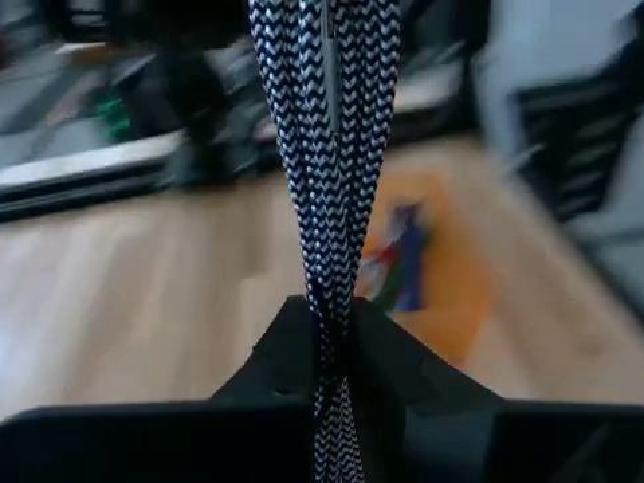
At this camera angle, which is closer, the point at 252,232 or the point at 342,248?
the point at 342,248

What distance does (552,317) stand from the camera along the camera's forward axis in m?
0.381

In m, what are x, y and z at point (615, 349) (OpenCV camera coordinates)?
(0.232, 0.085, 0.351)

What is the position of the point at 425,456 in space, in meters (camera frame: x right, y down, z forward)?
(0.012, 0.025, 0.050)

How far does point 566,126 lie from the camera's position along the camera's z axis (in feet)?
2.078

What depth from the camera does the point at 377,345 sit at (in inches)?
3.09

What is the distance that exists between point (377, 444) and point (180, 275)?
0.447 m

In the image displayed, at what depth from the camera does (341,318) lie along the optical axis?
0.090 m

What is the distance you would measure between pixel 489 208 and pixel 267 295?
0.883 ft

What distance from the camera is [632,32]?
594 millimetres

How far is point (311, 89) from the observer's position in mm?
82

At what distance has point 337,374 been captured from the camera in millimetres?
91

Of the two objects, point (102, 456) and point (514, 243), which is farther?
point (514, 243)

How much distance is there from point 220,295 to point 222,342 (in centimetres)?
6.2

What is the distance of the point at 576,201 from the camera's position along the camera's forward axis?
707 mm

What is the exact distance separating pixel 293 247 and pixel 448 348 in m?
0.206
